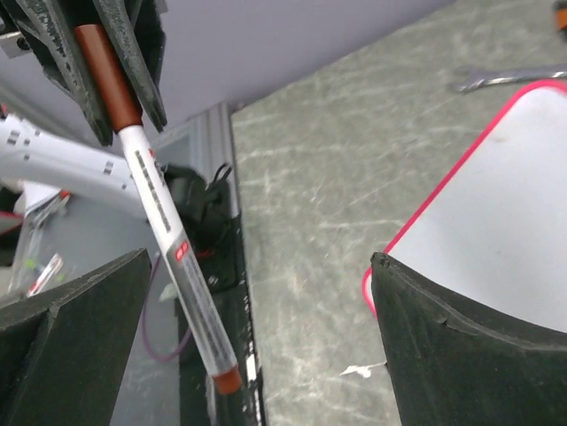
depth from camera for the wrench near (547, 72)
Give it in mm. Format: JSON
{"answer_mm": 503}
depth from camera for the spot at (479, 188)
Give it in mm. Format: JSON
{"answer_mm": 353}
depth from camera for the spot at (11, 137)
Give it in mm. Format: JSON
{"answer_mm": 417}
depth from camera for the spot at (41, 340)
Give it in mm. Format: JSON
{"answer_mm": 79}
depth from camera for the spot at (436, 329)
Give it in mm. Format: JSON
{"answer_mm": 91}
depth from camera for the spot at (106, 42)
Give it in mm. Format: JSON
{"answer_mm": 134}
